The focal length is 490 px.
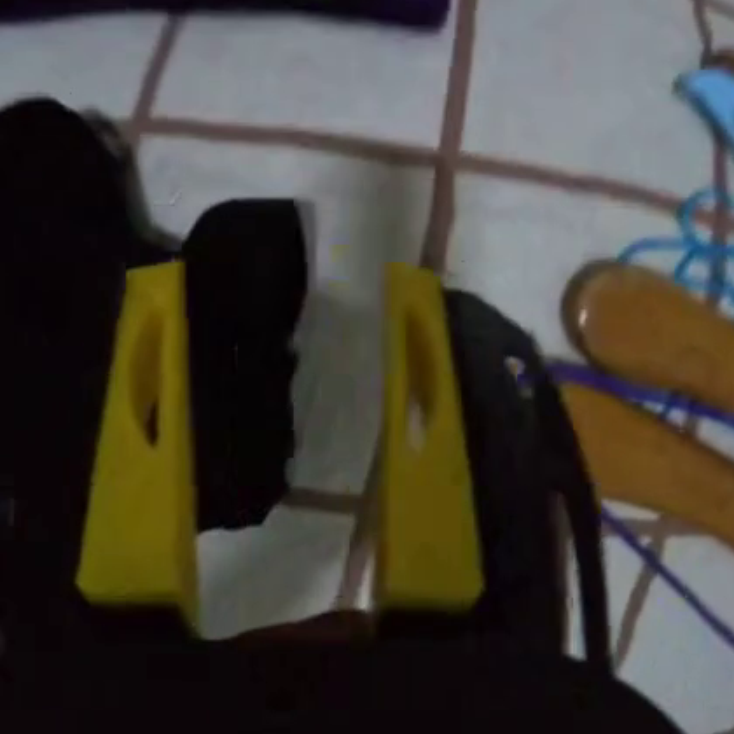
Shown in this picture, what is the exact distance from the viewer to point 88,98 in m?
0.328

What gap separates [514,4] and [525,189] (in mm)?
175

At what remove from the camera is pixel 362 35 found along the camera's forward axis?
13.47 inches

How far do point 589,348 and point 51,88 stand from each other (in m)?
0.477

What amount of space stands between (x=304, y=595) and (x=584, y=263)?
319 millimetres

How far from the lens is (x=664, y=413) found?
13.62 inches

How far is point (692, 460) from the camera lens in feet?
1.088

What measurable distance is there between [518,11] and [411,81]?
127 mm

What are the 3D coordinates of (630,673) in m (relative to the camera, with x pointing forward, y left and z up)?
(0.361, -0.239, -0.267)

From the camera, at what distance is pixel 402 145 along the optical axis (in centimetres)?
34.3

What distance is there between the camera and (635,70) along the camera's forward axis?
0.354 m

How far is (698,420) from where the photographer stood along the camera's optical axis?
35.1cm

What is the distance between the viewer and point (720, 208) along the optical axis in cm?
35.7

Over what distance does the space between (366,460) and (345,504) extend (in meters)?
0.035

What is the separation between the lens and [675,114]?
0.355 metres

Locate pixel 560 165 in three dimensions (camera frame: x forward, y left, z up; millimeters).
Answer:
(349, -152, 151)

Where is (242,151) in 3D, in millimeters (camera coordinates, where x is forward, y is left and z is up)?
(336, 90, 160)

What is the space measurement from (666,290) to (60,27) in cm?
55.0
